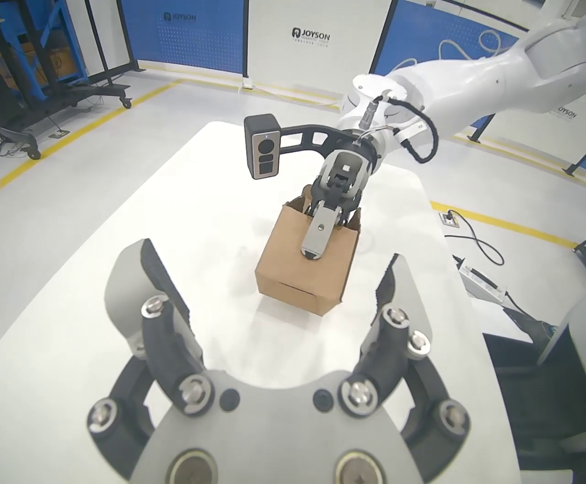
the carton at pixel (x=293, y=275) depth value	0.195 metres
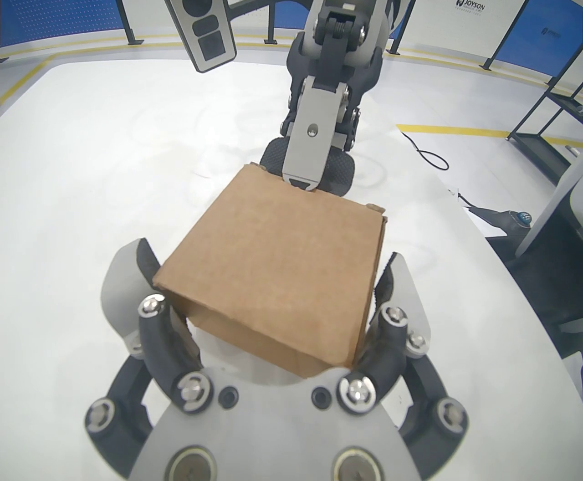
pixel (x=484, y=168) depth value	1.353 metres
